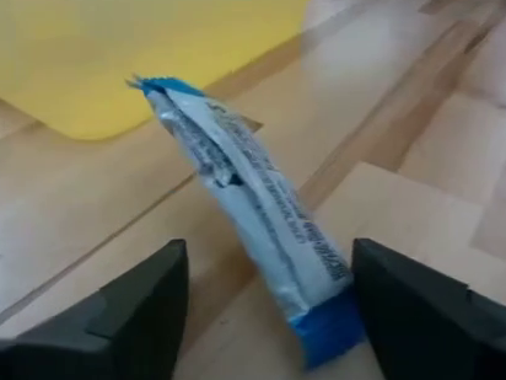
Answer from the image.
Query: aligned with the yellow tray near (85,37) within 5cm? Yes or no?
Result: no
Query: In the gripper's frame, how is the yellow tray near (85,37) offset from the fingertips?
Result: left by 6.0cm, up by 5.7cm, forward by 4.3cm
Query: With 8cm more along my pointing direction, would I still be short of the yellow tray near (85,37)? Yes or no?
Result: no
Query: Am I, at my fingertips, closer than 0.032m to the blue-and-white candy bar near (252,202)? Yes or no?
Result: yes
